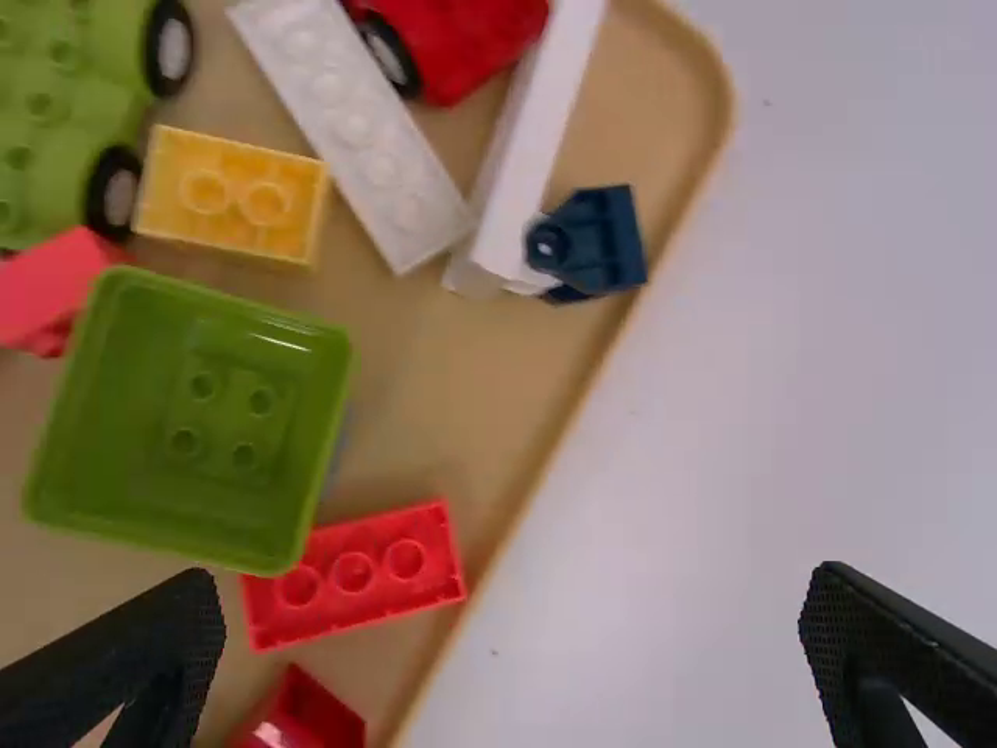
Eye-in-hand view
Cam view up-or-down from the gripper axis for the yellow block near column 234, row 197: up
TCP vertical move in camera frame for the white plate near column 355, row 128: up
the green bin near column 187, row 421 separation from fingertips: 110 millimetres
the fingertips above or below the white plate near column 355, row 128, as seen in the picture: below
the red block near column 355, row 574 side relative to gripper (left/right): left
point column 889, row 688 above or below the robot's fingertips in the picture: below
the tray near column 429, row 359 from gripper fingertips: 122 millimetres
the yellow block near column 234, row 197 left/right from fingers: left by 81 millimetres
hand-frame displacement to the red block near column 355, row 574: left by 48 millimetres / down by 62 millimetres / forward by 70 millimetres
